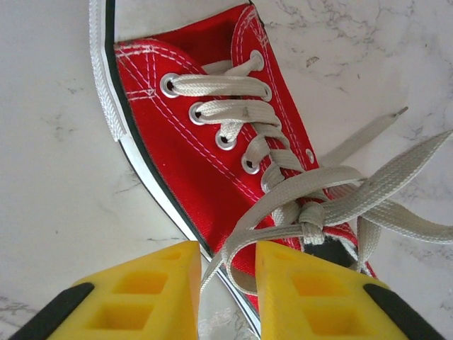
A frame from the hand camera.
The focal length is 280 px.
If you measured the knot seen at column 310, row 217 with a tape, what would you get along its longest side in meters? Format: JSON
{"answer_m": 0.015}

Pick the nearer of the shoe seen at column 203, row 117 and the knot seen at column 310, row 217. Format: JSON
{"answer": "knot"}

